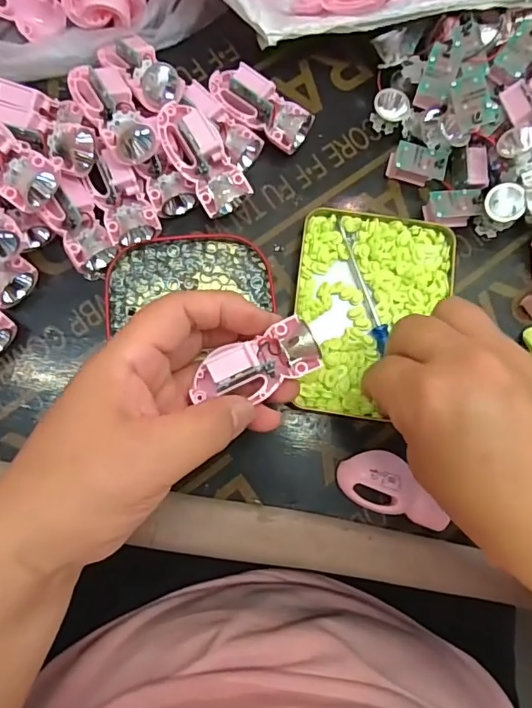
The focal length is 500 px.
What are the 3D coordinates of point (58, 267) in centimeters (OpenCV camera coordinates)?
(-12.8, -5.3, 31.1)

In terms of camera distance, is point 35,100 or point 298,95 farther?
point 298,95

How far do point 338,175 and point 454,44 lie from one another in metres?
0.10

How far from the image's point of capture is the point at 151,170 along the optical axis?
0.31 metres

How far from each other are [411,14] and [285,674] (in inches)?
16.28

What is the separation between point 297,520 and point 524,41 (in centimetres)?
32.7

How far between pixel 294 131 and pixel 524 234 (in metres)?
0.17

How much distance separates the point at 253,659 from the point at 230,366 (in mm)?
193

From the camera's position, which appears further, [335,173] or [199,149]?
[335,173]

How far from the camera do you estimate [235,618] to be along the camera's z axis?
337 millimetres

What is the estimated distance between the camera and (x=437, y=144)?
32.6cm

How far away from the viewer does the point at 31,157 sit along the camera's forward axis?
27.2cm

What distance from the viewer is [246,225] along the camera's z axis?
12.72 inches

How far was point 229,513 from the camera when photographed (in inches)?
11.32

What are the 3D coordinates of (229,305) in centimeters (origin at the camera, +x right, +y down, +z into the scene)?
(-1.7, -2.3, 23.7)

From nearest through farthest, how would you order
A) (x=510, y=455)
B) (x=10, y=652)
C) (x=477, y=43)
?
(x=510, y=455)
(x=10, y=652)
(x=477, y=43)

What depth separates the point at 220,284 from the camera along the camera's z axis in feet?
1.03

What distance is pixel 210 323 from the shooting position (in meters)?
0.24

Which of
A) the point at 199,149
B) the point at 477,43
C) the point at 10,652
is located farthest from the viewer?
the point at 477,43

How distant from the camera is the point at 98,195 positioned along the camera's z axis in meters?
0.30

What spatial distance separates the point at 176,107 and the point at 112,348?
16.3 cm

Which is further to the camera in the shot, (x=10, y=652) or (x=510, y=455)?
(x=10, y=652)

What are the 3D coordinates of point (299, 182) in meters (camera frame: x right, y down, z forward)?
(0.022, -0.113, 0.331)
